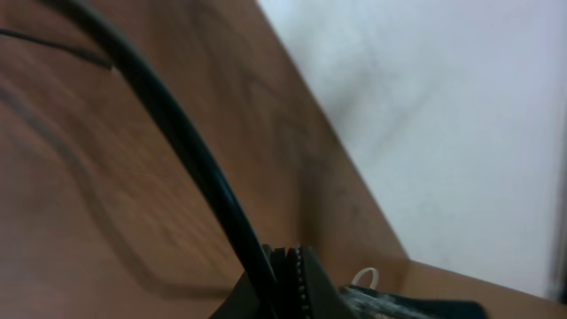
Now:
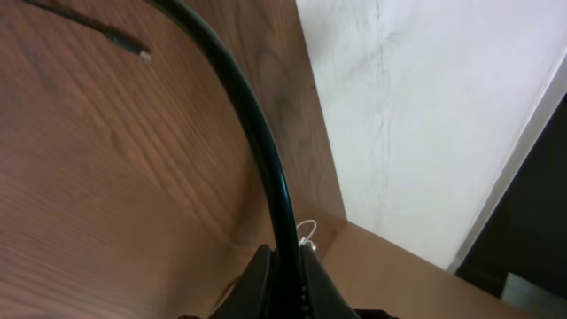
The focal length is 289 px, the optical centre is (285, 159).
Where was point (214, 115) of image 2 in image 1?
[249, 190]
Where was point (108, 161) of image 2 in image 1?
[164, 254]
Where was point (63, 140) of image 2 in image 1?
[126, 245]
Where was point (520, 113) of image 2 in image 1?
[550, 115]
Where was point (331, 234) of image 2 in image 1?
[397, 278]
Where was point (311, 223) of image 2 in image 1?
[370, 272]
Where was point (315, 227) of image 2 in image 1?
[376, 275]
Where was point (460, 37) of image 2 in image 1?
[457, 64]
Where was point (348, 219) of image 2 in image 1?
[410, 258]
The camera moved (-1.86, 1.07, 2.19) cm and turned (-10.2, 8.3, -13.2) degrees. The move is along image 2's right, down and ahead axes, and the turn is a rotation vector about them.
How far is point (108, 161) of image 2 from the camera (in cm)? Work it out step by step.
Same point in image 1: (164, 254)
Lens distortion: small
With the camera's turn undone = (164, 254) rotated by (10.2, -8.3, 13.2) degrees = (103, 169)
Parallax in y = 169 - 161 = 8 px, too small to triangulate
Estimated depth: about 31.8 cm
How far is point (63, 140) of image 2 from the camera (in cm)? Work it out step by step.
Same point in image 1: (126, 245)
Lens distortion: small
With the camera's turn undone = (126, 245) rotated by (10.2, -8.3, 13.2) degrees = (61, 152)
Parallax in y = 152 - 140 = 12 px
Pixels from centre = 152 - 159 = -7 px
Depth = (focal length * move down - pixels from centre * move ahead) / parallax = (289 * 1.07 - (-7) * 2.19) / 12 = (309.23 - (-15.33)) / 12 = 324.56 / 12 = 27.0 cm
